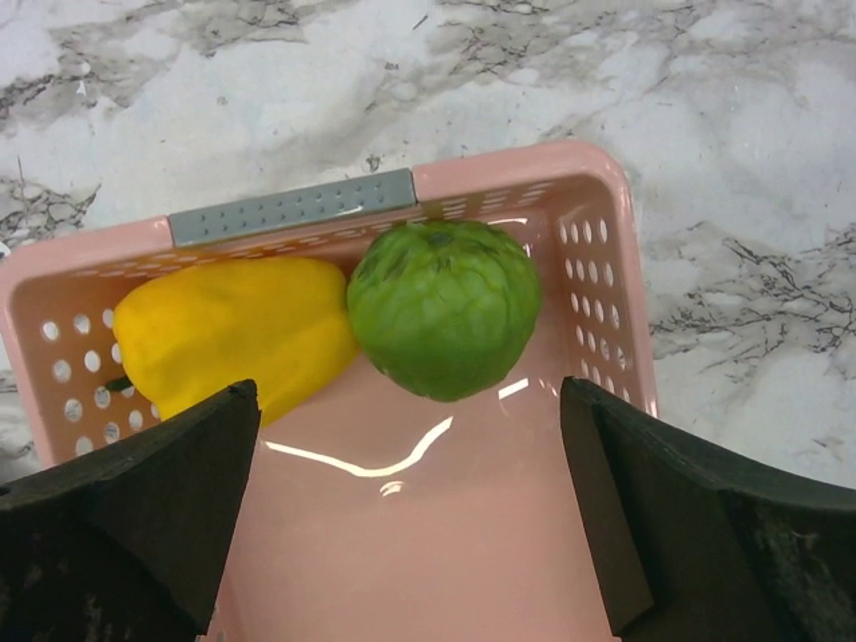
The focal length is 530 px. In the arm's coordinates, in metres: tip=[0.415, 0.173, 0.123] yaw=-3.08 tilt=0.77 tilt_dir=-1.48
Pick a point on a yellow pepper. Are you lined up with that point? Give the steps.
Yellow pepper: at (228, 328)
Spot straight below the gripper: (419, 368)
Gap right in the picture ≈ -0.069 m
Gap up in the picture ≈ 0.014 m
Picture right, in the arm's axes = (cos(yaw), sin(yaw)) = (cos(-3.08), sin(-3.08)) = (-0.998, -0.062)
Picture up, in the arm's axes = (-sin(yaw), cos(yaw)) = (0.062, -0.998)
Move = gap right * picture right + gap up * picture up = -0.069 * (-0.998, -0.062) + 0.014 * (0.062, -0.998) = (0.070, -0.010) m
Goal = tip + move = (0.415, 0.173) + (0.070, -0.010) = (0.485, 0.163) m
Distance to move = sqrt(0.070^2 + (-0.010)^2) = 0.071 m
Lined up (within 0.02 m)? 0.071 >= 0.02, so no
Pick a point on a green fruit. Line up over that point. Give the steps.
Green fruit: at (444, 308)
Spot straight below the gripper: (419, 368)
Gap right in the picture ≈ 0.009 m
Gap up in the picture ≈ 0.021 m
Picture right, in the arm's axes = (cos(yaw), sin(yaw)) = (cos(-3.08), sin(-3.08)) = (-0.998, -0.062)
Picture up, in the arm's axes = (-sin(yaw), cos(yaw)) = (0.062, -0.998)
Move = gap right * picture right + gap up * picture up = 0.009 * (-0.998, -0.062) + 0.021 * (0.062, -0.998) = (-0.008, -0.022) m
Goal = tip + move = (0.415, 0.173) + (-0.008, -0.022) = (0.407, 0.151) m
Distance to move = sqrt((-0.008)^2 + (-0.022)^2) = 0.023 m
Lined up already (within 0.02 m)? 0.023 >= 0.02, so no
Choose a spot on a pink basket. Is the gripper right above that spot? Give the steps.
Pink basket: at (609, 254)
Spot straight below the gripper: (419, 368)
Gap right in the picture ≈ 0.065 m
Gap up in the picture ≈ 0.039 m
Picture right, in the arm's axes = (cos(yaw), sin(yaw)) = (cos(-3.08), sin(-3.08)) = (-0.998, -0.062)
Picture up, in the arm's axes = (-sin(yaw), cos(yaw)) = (0.062, -0.998)
Move = gap right * picture right + gap up * picture up = 0.065 * (-0.998, -0.062) + 0.039 * (0.062, -0.998) = (-0.062, -0.043) m
Goal = tip + move = (0.415, 0.173) + (-0.062, -0.043) = (0.353, 0.130) m
Distance to move = sqrt((-0.062)^2 + (-0.043)^2) = 0.075 m
Lined up (within 0.02 m)? 0.075 >= 0.02, so no
